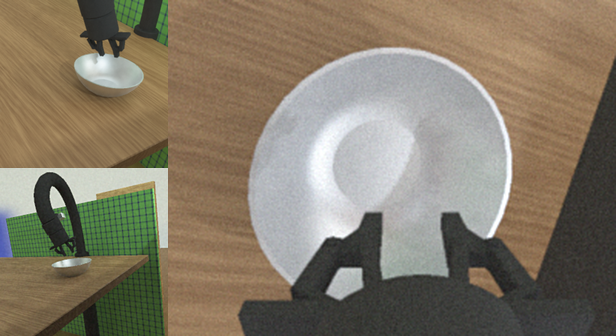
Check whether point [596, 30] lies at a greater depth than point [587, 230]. No.
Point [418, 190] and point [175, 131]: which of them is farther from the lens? Point [418, 190].
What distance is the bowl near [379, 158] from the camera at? 23.2 cm.
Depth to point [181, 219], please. 21.1 cm.
